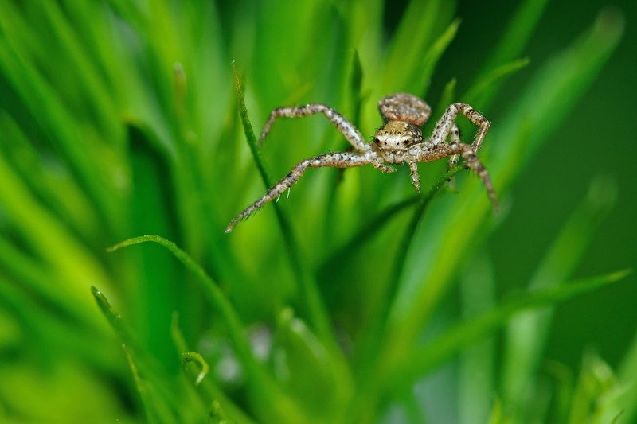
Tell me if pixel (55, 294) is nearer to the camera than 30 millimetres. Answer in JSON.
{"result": false}

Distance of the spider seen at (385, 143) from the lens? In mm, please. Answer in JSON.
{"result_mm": 67}

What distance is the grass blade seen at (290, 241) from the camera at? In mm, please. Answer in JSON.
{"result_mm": 57}

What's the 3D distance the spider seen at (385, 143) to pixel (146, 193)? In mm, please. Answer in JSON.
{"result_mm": 16}

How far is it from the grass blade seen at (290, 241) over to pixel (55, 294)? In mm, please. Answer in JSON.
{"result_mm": 15}

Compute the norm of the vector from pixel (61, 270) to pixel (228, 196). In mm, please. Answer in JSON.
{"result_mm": 11}

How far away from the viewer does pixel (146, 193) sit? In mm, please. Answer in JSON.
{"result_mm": 58}

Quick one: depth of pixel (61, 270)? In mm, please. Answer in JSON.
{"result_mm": 66}

